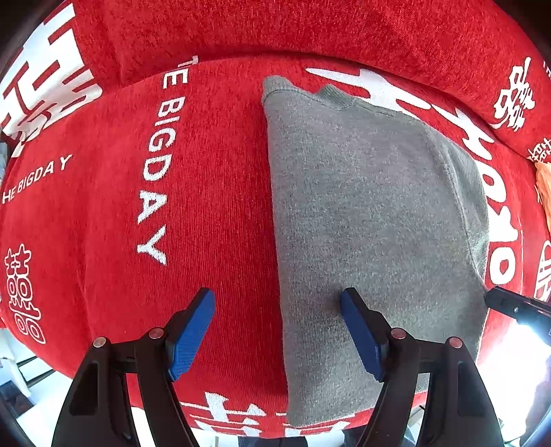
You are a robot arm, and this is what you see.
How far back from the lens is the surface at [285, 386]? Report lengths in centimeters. The depth is 16.1 cm.
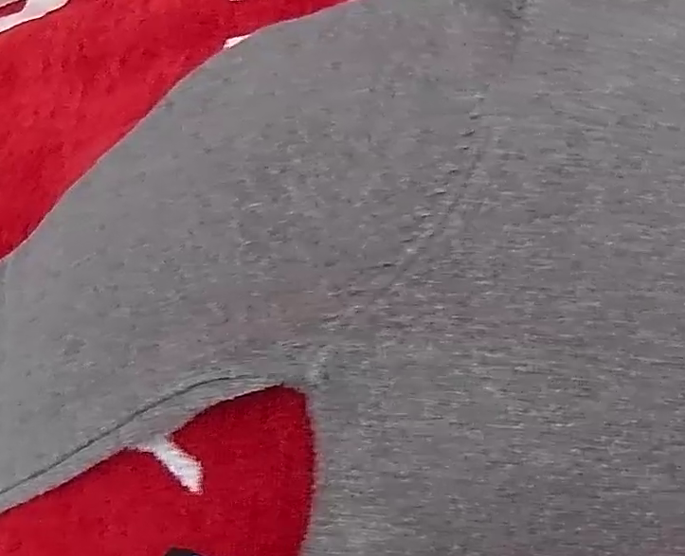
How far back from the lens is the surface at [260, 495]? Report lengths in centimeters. The depth is 15.8 cm.
